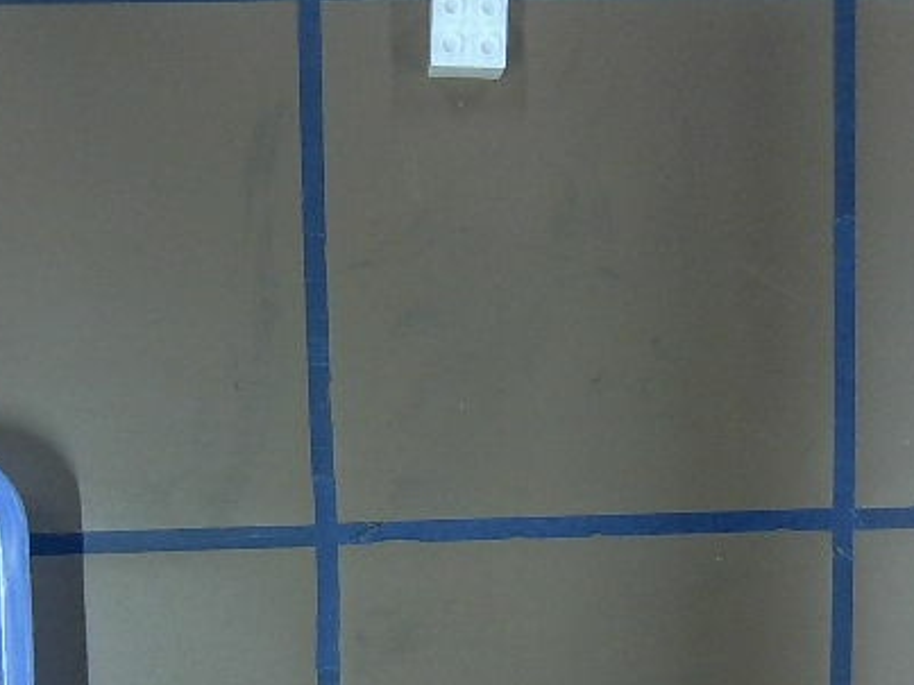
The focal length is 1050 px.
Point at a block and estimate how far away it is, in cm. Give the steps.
Position in the image: (470, 19)
Edge pixels: (433, 32), (507, 34)
Size in the image = sqrt((507 - 433)^2 + (34 - 32)^2) = 74 px
Actual size ≈ 3.1 cm
Depth = focal length * actual size / size in the image = 1050 * 3.1 / 74 = 44.0 cm
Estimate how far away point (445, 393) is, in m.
0.472
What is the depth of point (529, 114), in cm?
46.4
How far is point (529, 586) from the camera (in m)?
0.481
